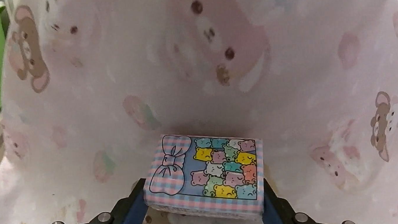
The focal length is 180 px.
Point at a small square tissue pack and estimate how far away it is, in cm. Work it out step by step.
Location: (205, 172)
Edges: (148, 173), (262, 180)
Size in the image = √((262 − 148)² + (180 − 173)²) = 114 px
Actual size ≈ 7.0 cm
Distance = focal length × actual size / size in the image = 180 × 7.0 / 114 = 11.1 cm
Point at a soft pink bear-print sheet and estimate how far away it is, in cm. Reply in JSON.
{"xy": [203, 53], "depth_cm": 8.9}
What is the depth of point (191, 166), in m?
0.109
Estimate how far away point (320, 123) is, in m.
0.124
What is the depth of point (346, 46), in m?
0.074
